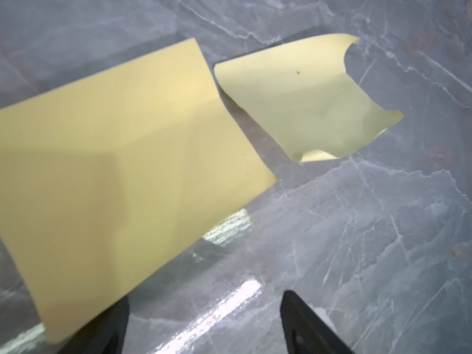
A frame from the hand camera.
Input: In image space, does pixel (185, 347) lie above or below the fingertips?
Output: below
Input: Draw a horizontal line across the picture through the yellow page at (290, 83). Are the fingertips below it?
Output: yes
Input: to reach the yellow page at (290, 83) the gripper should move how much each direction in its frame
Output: right 5.2 centimeters, up 8.1 centimeters and forward 7.8 centimeters
